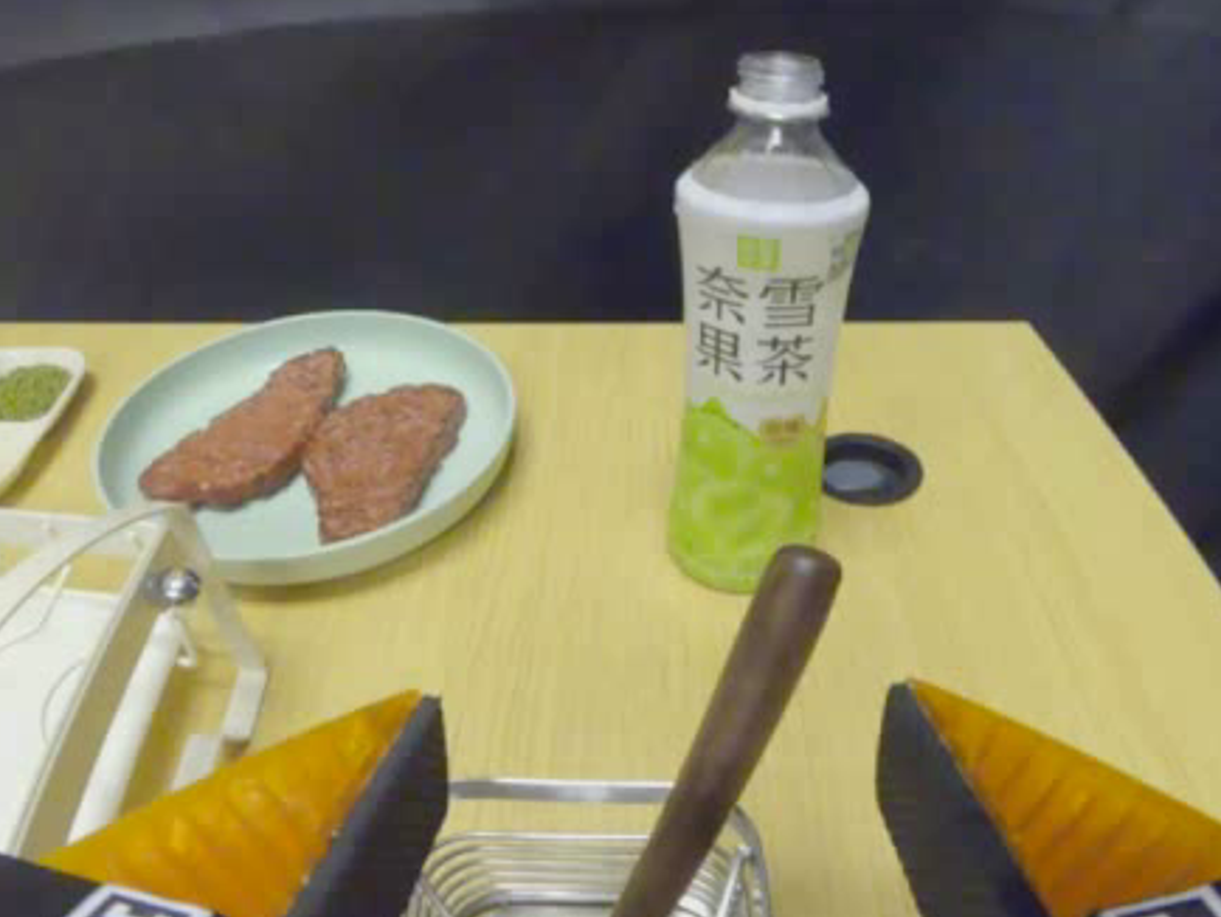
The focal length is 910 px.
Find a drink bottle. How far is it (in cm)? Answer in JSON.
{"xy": [766, 330], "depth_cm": 26.1}
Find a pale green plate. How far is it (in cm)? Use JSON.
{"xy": [465, 400], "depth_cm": 42.1}
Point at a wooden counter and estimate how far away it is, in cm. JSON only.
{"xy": [1070, 583], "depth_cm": 32.2}
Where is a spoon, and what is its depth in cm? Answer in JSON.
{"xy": [648, 893], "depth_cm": 12.7}
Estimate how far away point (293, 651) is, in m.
0.290
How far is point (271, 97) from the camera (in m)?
0.539
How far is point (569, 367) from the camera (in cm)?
47.8
